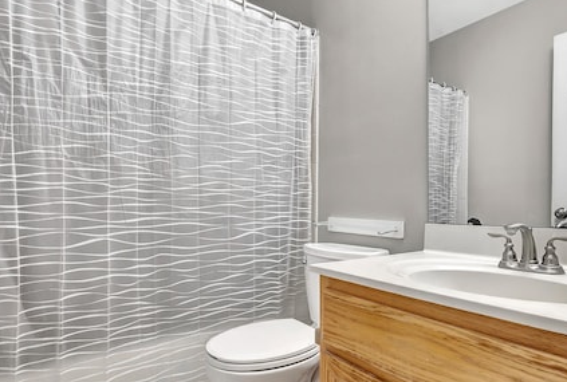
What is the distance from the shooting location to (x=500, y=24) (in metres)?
1.11

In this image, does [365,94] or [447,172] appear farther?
[365,94]

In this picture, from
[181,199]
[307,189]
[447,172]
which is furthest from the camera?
[307,189]

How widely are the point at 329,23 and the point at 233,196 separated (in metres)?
0.98

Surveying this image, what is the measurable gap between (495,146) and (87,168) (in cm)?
139

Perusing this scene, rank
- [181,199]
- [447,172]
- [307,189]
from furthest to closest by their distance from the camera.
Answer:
[307,189]
[181,199]
[447,172]

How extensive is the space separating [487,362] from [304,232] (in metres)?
1.32

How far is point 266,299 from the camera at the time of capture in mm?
1748

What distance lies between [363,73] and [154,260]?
118 centimetres

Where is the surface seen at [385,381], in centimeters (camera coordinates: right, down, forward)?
(23, 43, 76)

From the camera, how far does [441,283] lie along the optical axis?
958mm

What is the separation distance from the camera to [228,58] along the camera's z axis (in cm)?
167

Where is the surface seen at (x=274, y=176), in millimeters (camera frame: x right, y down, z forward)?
(-35, -68, 1778)

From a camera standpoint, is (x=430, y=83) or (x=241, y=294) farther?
(x=241, y=294)

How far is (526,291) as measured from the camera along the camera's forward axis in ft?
2.78

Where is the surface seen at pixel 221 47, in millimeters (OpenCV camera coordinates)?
(-256, -623, 1652)

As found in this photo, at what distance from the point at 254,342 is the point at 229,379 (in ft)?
0.51

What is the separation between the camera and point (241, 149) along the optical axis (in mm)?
1688

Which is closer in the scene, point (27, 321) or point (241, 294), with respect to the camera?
point (27, 321)

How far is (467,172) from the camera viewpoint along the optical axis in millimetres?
1178

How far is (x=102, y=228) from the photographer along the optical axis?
53.7 inches

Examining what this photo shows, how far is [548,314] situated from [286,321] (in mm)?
1136

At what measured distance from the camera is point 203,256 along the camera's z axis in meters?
1.58
